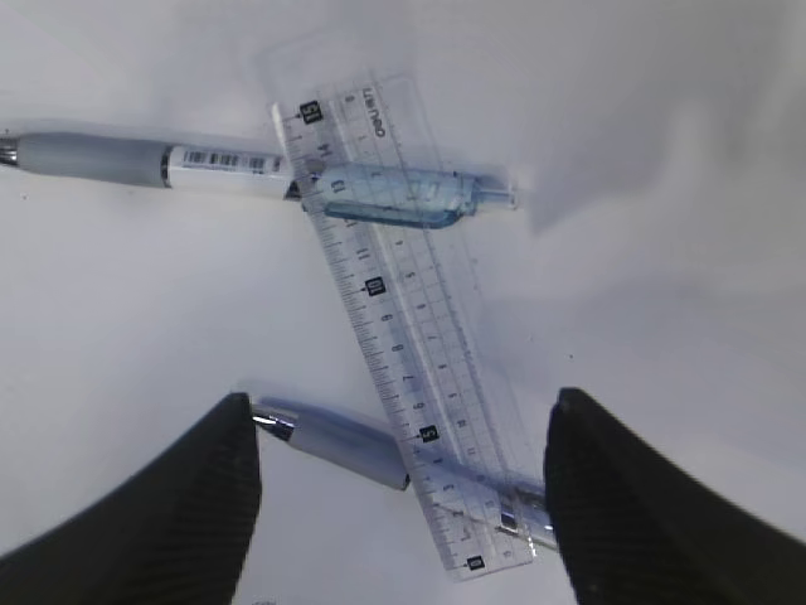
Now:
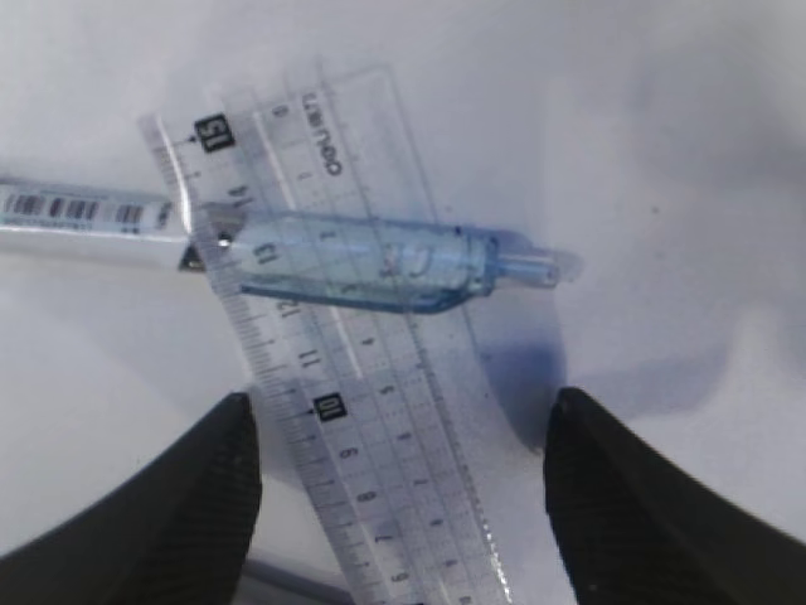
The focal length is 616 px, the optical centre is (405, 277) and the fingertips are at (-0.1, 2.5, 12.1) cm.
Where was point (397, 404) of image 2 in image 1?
[417, 284]
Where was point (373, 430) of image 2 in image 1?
[402, 302]
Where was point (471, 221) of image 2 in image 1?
[463, 169]
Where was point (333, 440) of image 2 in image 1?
[377, 308]
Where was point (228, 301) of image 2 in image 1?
[314, 217]
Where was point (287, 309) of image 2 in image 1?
[350, 222]
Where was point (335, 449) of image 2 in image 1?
[378, 315]
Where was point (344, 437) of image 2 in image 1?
[384, 307]
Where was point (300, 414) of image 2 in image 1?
[356, 291]
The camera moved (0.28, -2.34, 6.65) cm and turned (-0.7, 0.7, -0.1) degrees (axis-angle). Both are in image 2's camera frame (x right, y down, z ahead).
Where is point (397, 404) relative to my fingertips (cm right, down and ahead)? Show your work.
Same point in image 1: (417, 284)
Lens distortion: small
With the camera's turn undone = (417, 284) rotated by (0.7, -0.7, 0.1) degrees = (409, 276)
Disparity in y = 276 - 404 = -128 px
Pixels from centre = 276 - 277 = -1 px
Depth = (focal length * move down - pixels from centre * move ahead) / disparity = (616 * (-2.34) - (-1) * 6.65) / (-128) = (-1441.44 - (-6.65)) / (-128) = -1434.79 / (-128) = 11.2 cm
Right of the camera = (x - centre x) * depth / focal length = (397 - 405) * 11.2 / 616 = -0.1 cm
Down from the camera = (y - centre y) * depth / focal length = (404 - 277) * 11.2 / 616 = 2.3 cm
Offset = (right, down, depth) - fingertips = (-0.1, 2.3, 11.2) - (-0.1, 2.5, 12.1) = (0.0, -0.2, -0.9) cm
Between the fingers? yes
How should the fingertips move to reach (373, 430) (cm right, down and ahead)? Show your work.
Same point in image 1: (402, 302)
Lens distortion: small
With the camera's turn undone = (402, 302) rotated by (0.7, -0.7, 0.1) degrees = (394, 294)
Disparity in y = 294 - 430 = -136 px
Pixels from centre = 294 - 277 = 17 px
Depth = (focal length * move down - pixels from centre * move ahead) / disparity = (616 * (-2.34) - 17 * 6.65) / (-136) = (-1441.44 - 113.05) / (-136) = -1554.49 / (-136) = 11.4 cm
Right of the camera = (x - centre x) * depth / focal length = (373 - 405) * 11.4 / 616 = -0.6 cm
Down from the camera = (y - centre y) * depth / focal length = (430 - 277) * 11.4 / 616 = 2.8 cm
Offset = (right, down, depth) - fingertips = (-0.6, 2.8, 11.4) - (-0.1, 2.5, 12.1) = (-0.5, 0.3, -0.7) cm
Between the fingers? yes
